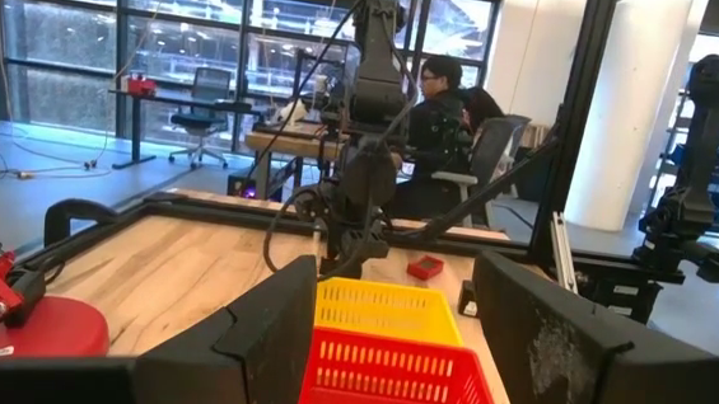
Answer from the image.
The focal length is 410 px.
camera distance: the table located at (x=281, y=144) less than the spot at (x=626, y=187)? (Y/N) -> Y
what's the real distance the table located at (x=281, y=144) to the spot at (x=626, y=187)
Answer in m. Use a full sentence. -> The spot at (x=626, y=187) lies at a distance from the table located at (x=281, y=144) of about 3.43 m.
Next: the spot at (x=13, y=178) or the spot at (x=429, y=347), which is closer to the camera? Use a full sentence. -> Looking at the spot at (x=13, y=178) and the spot at (x=429, y=347), what sits nearer the lens is the spot at (x=429, y=347).
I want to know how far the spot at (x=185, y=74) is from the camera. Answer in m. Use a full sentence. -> From where the picture was taken, the spot at (x=185, y=74) is about 4.26 m away.
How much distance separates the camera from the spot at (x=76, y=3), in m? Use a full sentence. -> The distance between the camera and the spot at (x=76, y=3) comes out to 4.17 m.
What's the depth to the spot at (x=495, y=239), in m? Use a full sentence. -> The depth of the spot at (x=495, y=239) is 0.83 m.
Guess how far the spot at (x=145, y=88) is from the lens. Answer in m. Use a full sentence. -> Judging by eye, the spot at (x=145, y=88) is 4.13 m from the camera.
